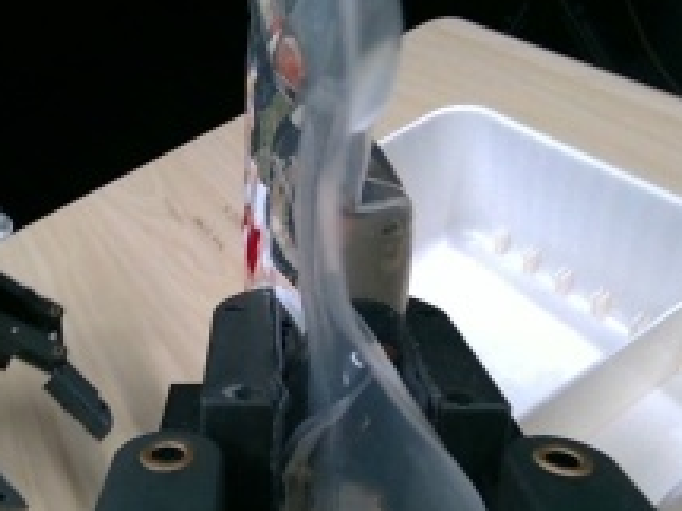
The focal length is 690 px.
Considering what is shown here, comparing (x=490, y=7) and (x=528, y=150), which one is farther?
(x=490, y=7)

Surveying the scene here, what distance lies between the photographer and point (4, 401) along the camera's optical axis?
1.389 feet

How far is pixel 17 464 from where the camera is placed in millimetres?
384

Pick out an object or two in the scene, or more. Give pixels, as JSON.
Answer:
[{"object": "white divided tray", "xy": [664, 312]}, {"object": "bag", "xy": [331, 233]}]

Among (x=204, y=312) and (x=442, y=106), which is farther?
(x=442, y=106)

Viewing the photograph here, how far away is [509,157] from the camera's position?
40.0 cm

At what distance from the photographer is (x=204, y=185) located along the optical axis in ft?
1.853

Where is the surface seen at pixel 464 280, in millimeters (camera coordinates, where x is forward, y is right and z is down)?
(436, 74, 16)

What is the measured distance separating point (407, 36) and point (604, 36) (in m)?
0.950

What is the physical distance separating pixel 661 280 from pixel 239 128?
383 mm

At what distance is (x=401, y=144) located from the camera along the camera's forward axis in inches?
16.08

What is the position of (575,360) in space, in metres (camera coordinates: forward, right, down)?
(0.381, 0.123, 0.056)

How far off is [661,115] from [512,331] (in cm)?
22.9

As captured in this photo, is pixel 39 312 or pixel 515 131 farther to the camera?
pixel 515 131

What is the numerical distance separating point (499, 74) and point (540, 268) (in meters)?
0.249

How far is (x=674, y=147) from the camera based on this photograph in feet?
1.635

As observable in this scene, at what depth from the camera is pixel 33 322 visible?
326 millimetres

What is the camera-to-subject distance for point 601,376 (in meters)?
0.309
